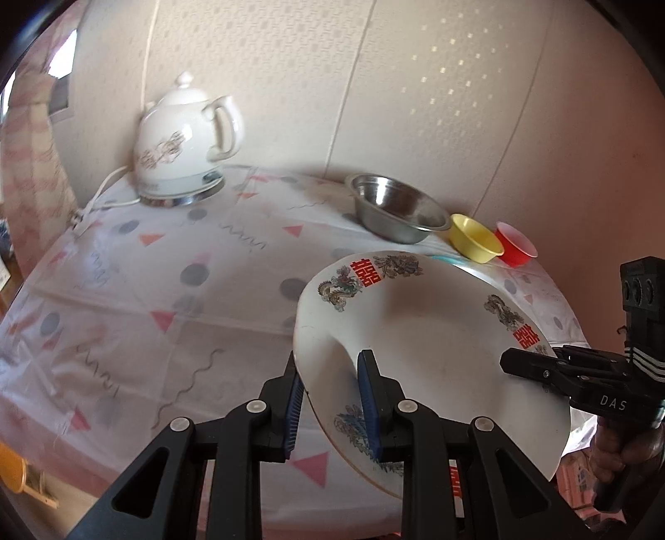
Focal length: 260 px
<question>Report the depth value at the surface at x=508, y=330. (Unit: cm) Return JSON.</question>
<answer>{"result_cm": 17.0}</answer>
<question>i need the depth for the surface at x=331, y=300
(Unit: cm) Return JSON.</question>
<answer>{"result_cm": 15.0}</answer>
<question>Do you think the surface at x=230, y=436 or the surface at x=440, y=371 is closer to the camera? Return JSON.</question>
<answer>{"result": "surface at x=230, y=436"}</answer>
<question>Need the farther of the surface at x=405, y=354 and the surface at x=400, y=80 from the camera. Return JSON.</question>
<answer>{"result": "surface at x=400, y=80"}</answer>
